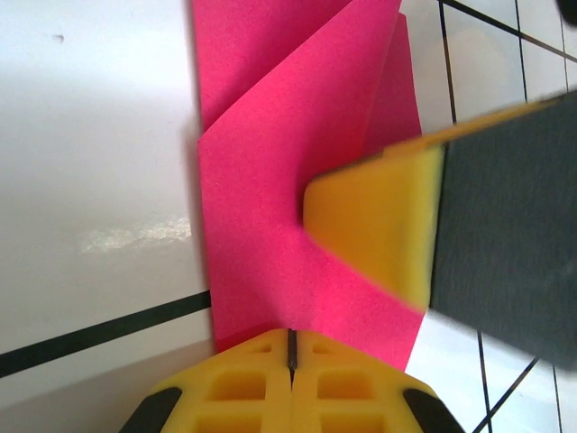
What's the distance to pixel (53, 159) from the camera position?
Close to 0.066 m.
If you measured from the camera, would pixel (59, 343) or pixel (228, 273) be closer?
Pixel (59, 343) is nearer.
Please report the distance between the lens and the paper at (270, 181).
I'd estimate 0.094 m.
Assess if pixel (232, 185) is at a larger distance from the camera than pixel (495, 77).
no
